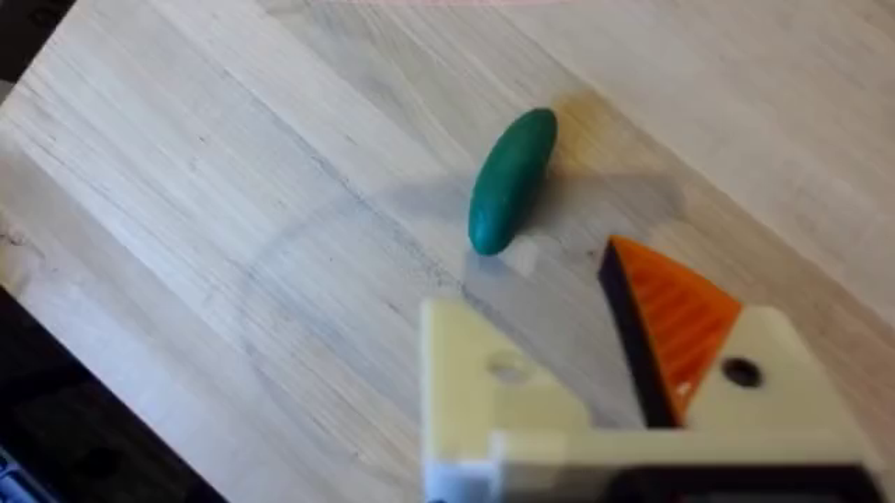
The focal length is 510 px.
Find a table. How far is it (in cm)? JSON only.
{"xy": [211, 210], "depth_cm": 35.1}
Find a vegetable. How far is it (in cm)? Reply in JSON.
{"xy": [513, 179], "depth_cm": 28.9}
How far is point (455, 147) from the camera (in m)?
0.326
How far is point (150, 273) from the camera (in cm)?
35.6
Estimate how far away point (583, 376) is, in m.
0.305
